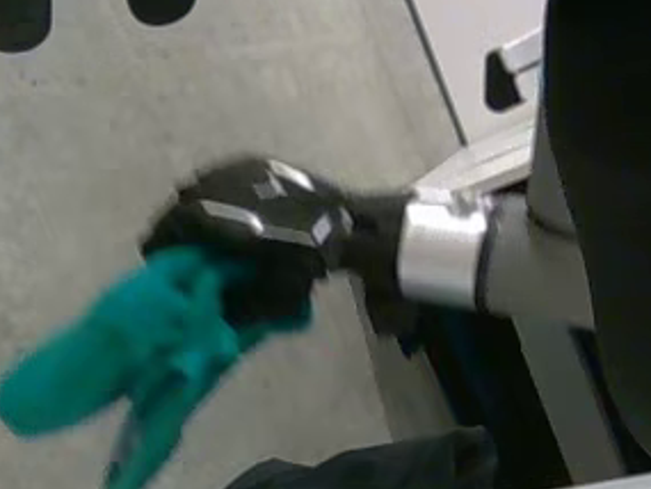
The actual distance between the spot at (53,305) and the spot at (165,188) is close to 1.1ft.
Of the two, the spot at (387,380) and the spot at (165,188), the one nearest the camera is the spot at (165,188).
The distance from the camera to the spot at (172,60) is 4.6ft.
Comparing how far the spot at (12,99) and the spot at (199,81) are from the camera, the farther is the spot at (199,81).
